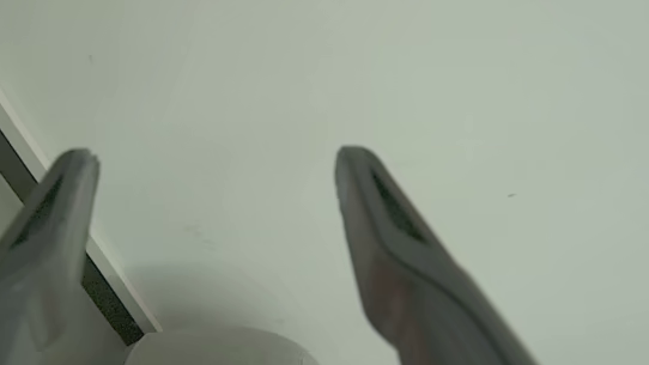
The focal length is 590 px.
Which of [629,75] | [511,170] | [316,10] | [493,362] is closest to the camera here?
[493,362]

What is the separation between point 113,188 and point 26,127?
0.135 meters

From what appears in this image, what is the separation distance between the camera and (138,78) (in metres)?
0.633

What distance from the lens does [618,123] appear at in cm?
70.3

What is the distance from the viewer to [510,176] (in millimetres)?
745

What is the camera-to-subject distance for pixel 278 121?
2.227ft

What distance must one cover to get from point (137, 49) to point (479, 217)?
46.5 cm

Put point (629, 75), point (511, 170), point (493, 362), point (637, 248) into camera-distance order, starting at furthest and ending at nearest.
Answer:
1. point (637, 248)
2. point (511, 170)
3. point (629, 75)
4. point (493, 362)

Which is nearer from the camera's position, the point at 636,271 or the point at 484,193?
the point at 484,193

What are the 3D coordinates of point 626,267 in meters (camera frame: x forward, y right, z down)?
(0.841, 0.377, 0.104)

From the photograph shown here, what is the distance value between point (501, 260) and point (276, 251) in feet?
0.952

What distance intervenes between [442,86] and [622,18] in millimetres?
179

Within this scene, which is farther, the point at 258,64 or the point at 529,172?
the point at 529,172

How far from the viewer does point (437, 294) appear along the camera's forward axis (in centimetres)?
7.8

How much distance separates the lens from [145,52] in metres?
0.612

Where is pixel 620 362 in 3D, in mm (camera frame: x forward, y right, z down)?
(963, 418, 255)

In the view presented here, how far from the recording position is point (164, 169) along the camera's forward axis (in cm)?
71.7

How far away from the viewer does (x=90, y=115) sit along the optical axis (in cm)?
66.1

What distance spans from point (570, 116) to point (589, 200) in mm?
128

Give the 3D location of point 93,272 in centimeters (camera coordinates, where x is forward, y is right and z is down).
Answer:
(81.2, -32.9, 13.2)

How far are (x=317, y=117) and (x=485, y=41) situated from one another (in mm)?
192

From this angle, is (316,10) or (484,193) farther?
(484,193)

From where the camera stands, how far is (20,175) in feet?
2.306
